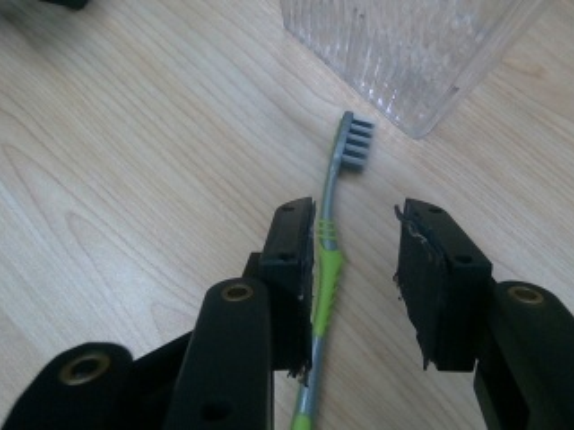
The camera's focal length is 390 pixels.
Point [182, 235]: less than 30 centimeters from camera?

yes

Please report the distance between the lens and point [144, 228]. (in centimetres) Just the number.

18.8

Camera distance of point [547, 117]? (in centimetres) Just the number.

19.3

